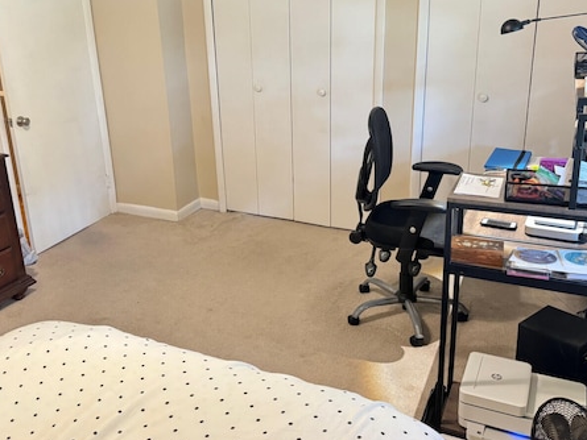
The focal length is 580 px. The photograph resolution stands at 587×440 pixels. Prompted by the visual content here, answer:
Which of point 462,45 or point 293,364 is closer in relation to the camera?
point 293,364

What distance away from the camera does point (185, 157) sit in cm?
417

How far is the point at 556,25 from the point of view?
306cm

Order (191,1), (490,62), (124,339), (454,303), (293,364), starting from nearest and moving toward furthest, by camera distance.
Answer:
(124,339) < (454,303) < (293,364) < (490,62) < (191,1)

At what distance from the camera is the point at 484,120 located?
11.0ft

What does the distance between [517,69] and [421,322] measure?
1491 millimetres

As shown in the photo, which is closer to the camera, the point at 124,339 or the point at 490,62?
the point at 124,339

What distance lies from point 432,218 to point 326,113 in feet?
4.18

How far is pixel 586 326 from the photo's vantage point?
2240 millimetres

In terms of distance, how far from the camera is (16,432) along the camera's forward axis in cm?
130

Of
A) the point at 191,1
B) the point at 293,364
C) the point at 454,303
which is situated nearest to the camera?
the point at 454,303

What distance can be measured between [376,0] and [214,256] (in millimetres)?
1837

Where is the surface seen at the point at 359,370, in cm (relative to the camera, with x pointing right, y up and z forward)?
(28, -65, 258)

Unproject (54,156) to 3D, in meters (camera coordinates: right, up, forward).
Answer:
(-1.58, 0.42, 3.75)

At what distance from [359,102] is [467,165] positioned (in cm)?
76

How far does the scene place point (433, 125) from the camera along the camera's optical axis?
3.51 metres

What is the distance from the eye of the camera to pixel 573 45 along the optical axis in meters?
3.07

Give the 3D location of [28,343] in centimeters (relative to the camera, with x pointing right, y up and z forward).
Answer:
(-74, -34, 161)

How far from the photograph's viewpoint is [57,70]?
366 centimetres

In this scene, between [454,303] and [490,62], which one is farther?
[490,62]

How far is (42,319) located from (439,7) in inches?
108

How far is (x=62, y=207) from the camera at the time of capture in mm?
3885

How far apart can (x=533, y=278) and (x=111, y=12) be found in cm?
318
